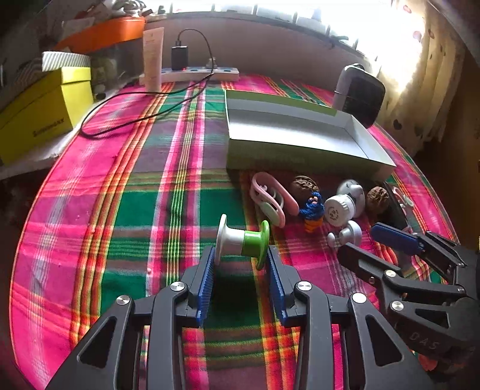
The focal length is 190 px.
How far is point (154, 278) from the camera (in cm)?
11.1
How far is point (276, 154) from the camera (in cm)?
17.2
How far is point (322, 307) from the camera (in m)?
0.06
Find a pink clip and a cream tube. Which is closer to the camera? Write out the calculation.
Pink clip: at (270, 207), depth ≈ 14.3 cm
Cream tube: at (155, 76), depth ≈ 27.2 cm
Depths: 14.3 < 27.2
Closer: pink clip
